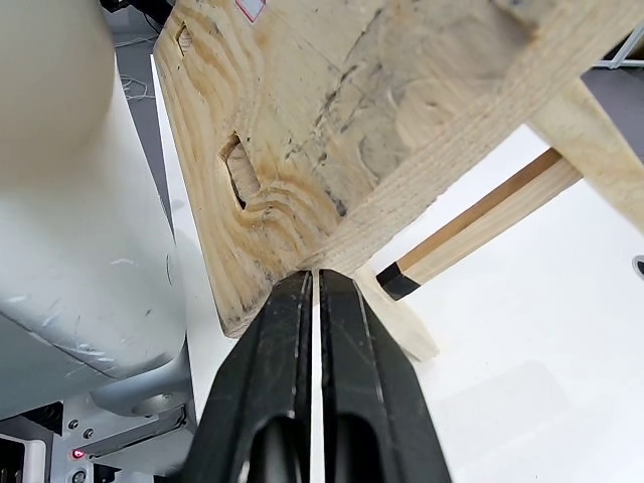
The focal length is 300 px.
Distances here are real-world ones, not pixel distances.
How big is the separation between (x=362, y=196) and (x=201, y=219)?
11.6 centimetres

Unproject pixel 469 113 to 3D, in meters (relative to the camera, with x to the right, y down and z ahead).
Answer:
(0.034, -0.033, 0.069)

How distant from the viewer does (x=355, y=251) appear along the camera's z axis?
0.097 metres

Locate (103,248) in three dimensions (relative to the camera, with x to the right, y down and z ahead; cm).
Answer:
(-8.1, -0.5, 11.6)

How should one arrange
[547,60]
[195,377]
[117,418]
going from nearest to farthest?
[547,60]
[195,377]
[117,418]

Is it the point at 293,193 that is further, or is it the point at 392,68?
the point at 293,193

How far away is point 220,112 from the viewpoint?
146 mm

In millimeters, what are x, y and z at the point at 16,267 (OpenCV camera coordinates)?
(-82, 2, 83)

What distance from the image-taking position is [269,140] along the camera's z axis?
0.356 feet

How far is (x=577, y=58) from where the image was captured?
0.072 meters

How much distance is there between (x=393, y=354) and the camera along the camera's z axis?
0.207 ft

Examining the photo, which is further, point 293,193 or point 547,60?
point 293,193

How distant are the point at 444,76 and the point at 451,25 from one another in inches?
0.46

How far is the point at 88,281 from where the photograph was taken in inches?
4.29

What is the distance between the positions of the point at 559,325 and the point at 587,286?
0.077 meters

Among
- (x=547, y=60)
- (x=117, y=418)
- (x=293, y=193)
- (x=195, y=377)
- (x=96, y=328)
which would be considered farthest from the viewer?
(x=117, y=418)

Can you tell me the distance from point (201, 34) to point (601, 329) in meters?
0.434

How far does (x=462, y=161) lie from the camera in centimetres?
7.8

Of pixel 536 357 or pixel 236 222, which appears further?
pixel 536 357

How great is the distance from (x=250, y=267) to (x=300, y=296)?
49 mm

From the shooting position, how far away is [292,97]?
98mm

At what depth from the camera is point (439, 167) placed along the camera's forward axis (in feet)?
0.252
